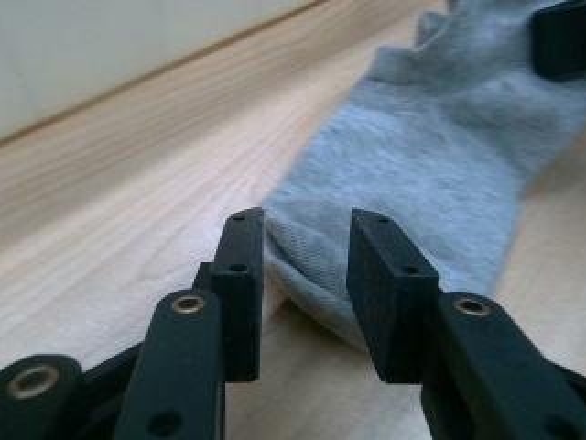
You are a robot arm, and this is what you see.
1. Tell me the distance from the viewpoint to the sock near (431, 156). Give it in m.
0.154 meters
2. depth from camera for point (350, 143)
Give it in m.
0.155 meters
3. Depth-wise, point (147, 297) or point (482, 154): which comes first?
point (147, 297)
